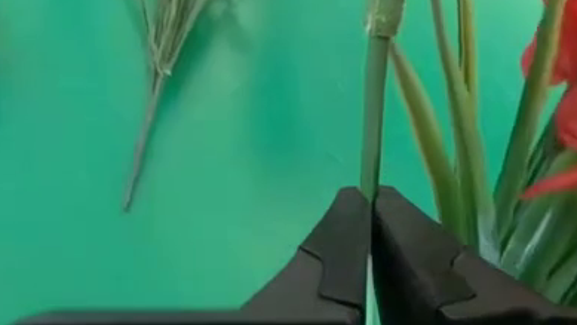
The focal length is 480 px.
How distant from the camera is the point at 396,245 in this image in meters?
0.077

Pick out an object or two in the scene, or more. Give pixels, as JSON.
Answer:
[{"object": "thin green stem", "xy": [371, 168]}]

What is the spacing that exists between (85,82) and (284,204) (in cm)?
17.5

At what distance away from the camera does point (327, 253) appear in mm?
72

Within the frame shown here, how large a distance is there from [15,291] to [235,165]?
0.485ft

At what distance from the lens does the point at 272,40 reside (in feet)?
1.343

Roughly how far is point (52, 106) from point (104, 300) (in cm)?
14.8

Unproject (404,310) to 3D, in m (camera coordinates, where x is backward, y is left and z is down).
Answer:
(-0.076, -0.018, 0.023)

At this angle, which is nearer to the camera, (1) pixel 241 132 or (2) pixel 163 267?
(2) pixel 163 267

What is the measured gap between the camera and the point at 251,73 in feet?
1.273

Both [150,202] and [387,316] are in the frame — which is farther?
[150,202]

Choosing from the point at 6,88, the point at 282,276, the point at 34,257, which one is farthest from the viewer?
the point at 6,88

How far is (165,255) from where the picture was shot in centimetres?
30.6

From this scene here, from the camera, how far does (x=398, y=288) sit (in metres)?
0.079

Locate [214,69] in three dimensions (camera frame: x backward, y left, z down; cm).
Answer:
(-38.6, 5.9, -7.5)

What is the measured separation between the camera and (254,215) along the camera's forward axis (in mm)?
326

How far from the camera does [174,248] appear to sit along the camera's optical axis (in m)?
0.308
